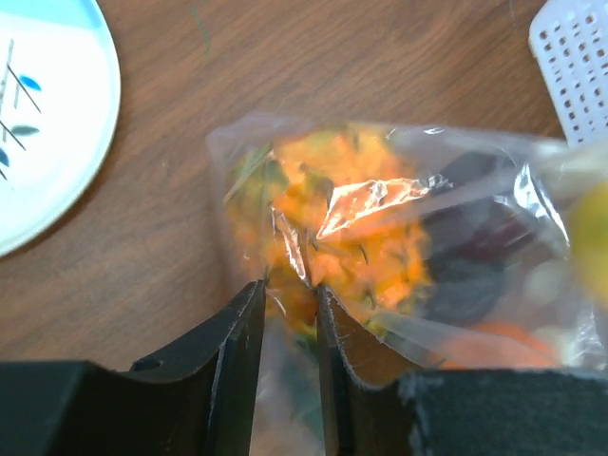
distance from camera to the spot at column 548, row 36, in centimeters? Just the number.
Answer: 28
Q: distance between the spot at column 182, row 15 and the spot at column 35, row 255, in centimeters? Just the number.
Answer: 17
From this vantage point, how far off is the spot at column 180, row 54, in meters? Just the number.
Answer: 0.23
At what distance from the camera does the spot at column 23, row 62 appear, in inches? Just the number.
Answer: 8
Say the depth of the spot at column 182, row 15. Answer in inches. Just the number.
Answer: 9
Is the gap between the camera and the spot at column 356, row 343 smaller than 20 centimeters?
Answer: yes
